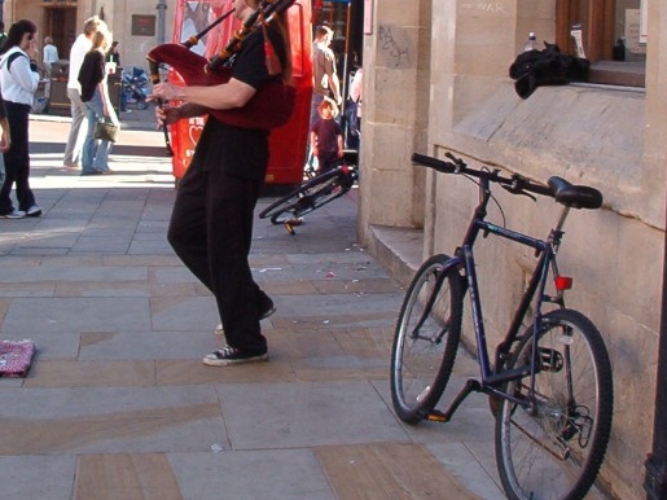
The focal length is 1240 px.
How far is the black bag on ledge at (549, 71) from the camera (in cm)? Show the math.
Edge pixels: (514, 84), (589, 62)
Real size ≈ 37.5 cm
Size in pixels = √((589 − 514)² + (84 − 62)²) = 78 px
Distance from the camera = focal length × real size ÷ size in pixels = 1240 × 37.5 ÷ 78 = 596.2 cm
